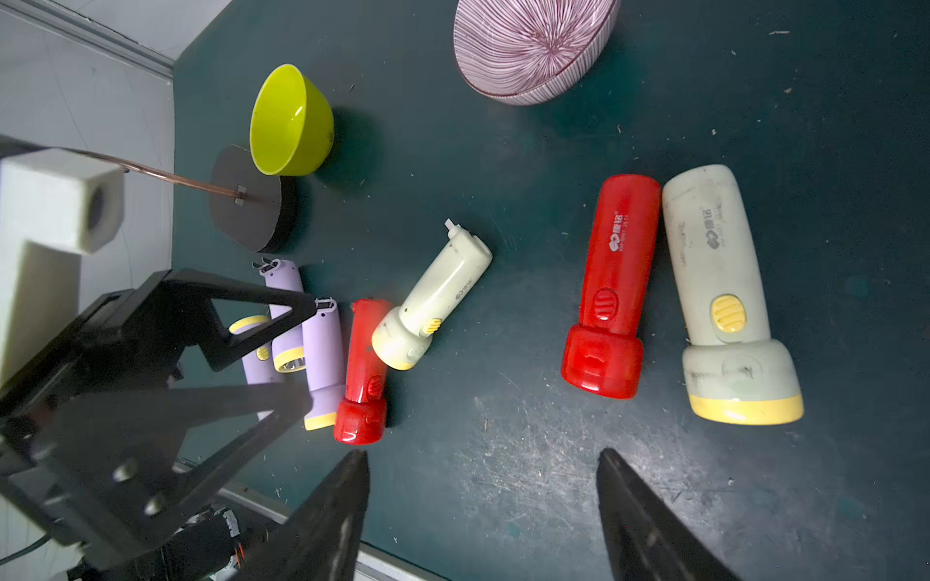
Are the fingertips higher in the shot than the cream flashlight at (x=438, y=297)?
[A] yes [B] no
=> [B] no
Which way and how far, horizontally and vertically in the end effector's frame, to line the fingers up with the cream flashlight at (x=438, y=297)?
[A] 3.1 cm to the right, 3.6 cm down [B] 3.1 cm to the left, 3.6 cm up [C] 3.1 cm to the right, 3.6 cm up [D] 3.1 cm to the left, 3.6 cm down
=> [D] 3.1 cm to the left, 3.6 cm down
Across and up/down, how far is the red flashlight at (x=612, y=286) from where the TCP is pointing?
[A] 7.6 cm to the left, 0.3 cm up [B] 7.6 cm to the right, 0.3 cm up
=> [B] 7.6 cm to the right, 0.3 cm up
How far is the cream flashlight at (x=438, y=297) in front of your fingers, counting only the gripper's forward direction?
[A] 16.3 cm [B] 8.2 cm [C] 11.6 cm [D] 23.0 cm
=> [A] 16.3 cm
